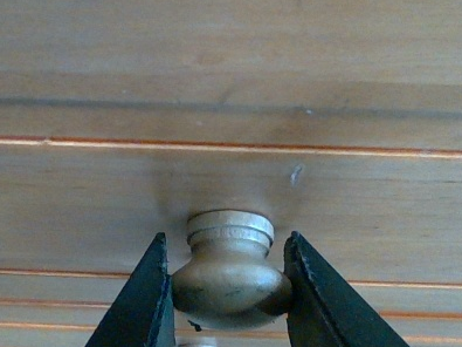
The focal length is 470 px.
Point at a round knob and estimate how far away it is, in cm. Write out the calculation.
Position in the image: (228, 287)
Edge pixels: (232, 211), (232, 328)
Span in pixels = 328 − 211 = 117 px
Physical span ≈ 2.1 cm
Depth = focal length × physical span ÷ span in pixels = 470 × 2.1 ÷ 117 = 8.4 cm
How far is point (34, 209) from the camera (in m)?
0.089
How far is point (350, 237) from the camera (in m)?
0.097
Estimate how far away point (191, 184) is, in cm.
8.1
